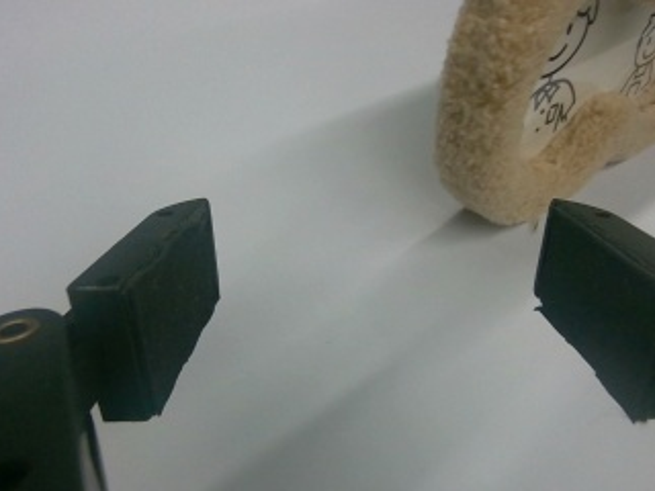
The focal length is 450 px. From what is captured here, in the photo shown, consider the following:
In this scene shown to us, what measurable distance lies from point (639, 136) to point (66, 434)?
10.47 inches

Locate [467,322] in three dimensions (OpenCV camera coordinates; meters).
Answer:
(0.057, 0.031, 0.178)

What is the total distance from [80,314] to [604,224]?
0.097 metres

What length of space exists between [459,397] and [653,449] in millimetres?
76

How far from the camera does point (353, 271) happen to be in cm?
18.6

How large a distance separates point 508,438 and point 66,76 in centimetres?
26.3

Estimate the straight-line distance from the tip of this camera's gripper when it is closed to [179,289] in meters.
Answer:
0.046

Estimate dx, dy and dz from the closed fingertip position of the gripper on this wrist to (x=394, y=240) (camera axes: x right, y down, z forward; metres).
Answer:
(0.020, 0.002, 0.090)

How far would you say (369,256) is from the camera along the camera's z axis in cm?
19.2

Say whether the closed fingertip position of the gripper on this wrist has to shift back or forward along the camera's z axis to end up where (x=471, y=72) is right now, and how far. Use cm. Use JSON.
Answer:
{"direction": "forward", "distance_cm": 2.6}

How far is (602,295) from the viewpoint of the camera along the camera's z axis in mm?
82

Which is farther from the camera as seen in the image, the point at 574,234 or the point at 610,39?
the point at 610,39

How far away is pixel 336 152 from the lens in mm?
223

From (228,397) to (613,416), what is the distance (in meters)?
0.144

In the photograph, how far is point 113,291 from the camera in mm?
70

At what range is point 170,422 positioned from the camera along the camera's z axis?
0.487ft

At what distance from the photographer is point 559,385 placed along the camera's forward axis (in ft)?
0.550

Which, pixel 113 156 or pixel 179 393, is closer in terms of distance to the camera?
pixel 179 393

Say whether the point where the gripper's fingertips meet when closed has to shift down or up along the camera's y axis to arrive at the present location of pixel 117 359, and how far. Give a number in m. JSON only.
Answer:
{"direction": "down", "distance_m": 0.023}

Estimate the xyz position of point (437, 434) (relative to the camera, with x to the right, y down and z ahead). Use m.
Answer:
(0.039, 0.067, 0.154)

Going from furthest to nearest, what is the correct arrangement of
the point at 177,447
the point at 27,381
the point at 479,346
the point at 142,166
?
the point at 142,166 > the point at 479,346 > the point at 177,447 > the point at 27,381

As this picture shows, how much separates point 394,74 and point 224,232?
148 mm

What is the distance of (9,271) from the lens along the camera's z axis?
0.172 m

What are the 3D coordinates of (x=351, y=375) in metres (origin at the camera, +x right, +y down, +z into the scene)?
(0.009, 0.048, 0.162)

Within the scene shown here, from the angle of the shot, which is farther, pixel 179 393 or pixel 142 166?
pixel 142 166

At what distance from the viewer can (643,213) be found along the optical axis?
22.2 centimetres

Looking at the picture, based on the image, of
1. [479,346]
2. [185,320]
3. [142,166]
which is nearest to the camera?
[185,320]
